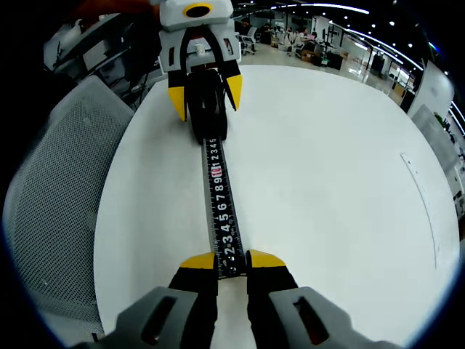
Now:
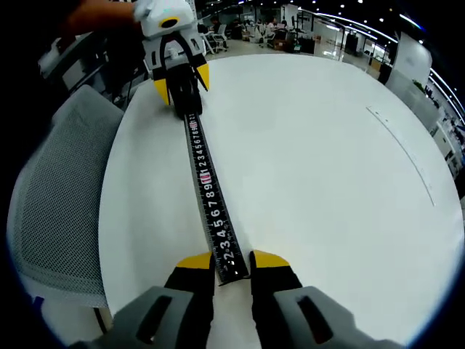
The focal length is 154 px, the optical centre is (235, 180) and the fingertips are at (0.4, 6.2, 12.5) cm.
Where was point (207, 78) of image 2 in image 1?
[238, 95]
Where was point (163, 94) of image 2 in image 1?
[179, 105]
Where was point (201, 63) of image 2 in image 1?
[233, 73]
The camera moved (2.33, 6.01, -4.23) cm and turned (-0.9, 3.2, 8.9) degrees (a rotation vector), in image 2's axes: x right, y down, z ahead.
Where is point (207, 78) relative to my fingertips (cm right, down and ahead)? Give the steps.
In image 1: (238, 95)
Lens distortion: too large to triangulate
Depth by eye ≈ 21.2 cm
Right of the camera ≈ -4.7 cm
Down from the camera ≈ -16.8 cm
From the fingertips = (right, down, depth) − fingertips = (-4.7, -16.8, 21.2) − (0.4, 6.2, 12.5) = (-5.1, -23.0, 8.7) cm
Is that point where the fingertips would close? no
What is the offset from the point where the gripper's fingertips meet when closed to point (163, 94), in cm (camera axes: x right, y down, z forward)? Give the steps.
In image 1: (179, 105)
Lens distortion: too large to triangulate
Depth by eye ≈ 20.3 cm
Right of the camera ≈ -11.7 cm
Down from the camera ≈ -14.1 cm
From the fingertips = (right, down, depth) − fingertips = (-11.7, -14.1, 20.3) − (0.4, 6.2, 12.5) = (-12.1, -20.3, 7.8) cm
Is that point where the fingertips would close? no
